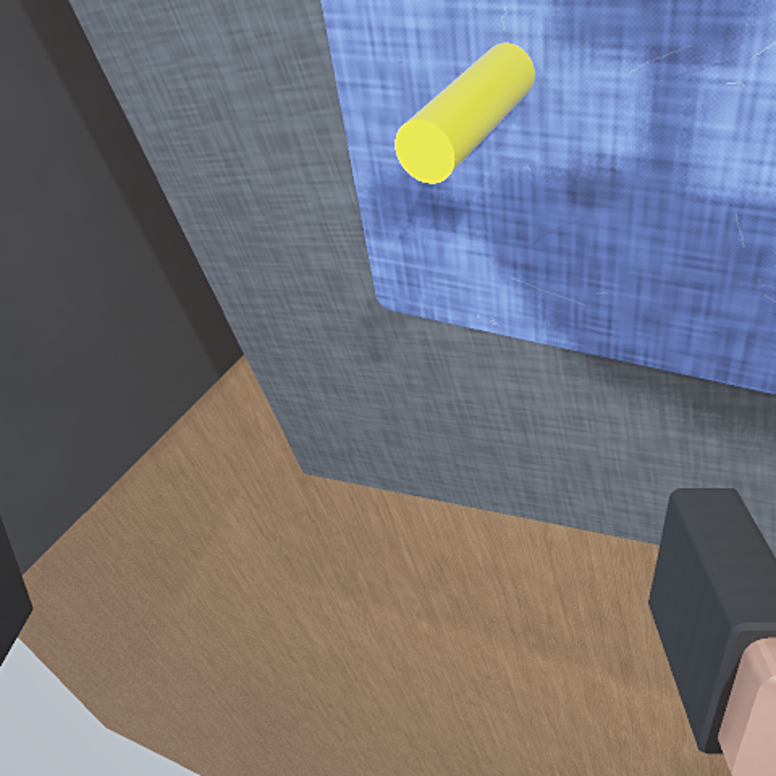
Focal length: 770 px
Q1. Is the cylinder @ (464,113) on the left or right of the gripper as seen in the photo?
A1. Right

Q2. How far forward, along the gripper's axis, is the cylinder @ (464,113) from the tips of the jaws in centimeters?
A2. About 26.4 cm

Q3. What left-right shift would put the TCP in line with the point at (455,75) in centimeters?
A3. 2.9 cm right

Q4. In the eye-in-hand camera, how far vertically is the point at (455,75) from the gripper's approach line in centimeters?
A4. 0.4 cm up

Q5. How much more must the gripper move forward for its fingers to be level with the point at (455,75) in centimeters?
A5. About 34.5 cm

